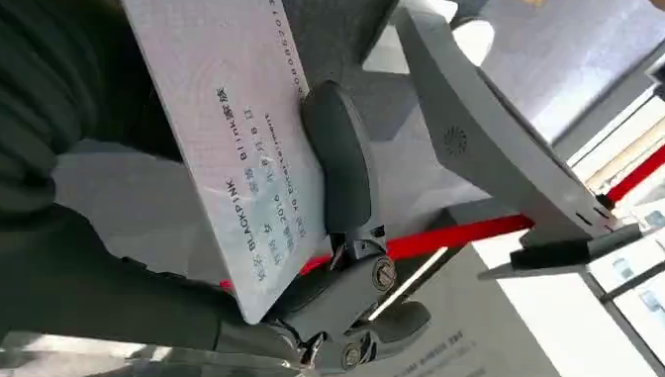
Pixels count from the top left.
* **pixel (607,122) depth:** 311.9 centimetres
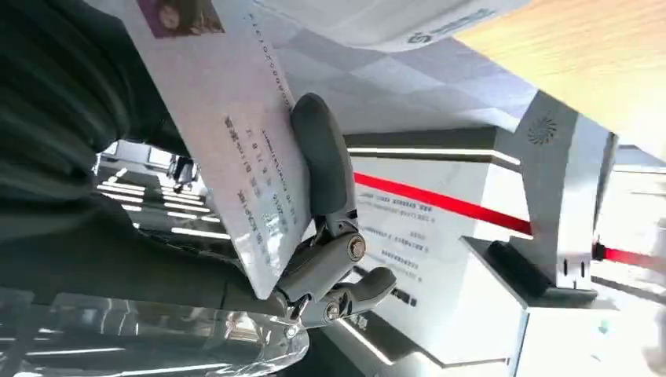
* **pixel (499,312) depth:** 335.7 centimetres
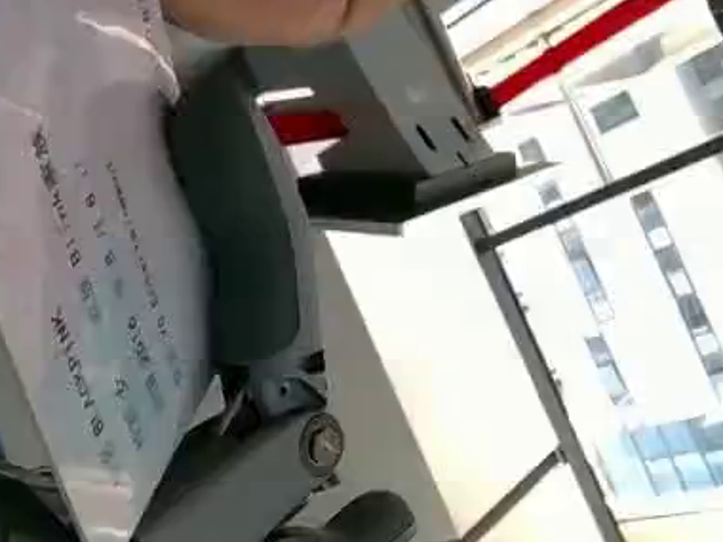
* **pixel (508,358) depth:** 404.9 centimetres
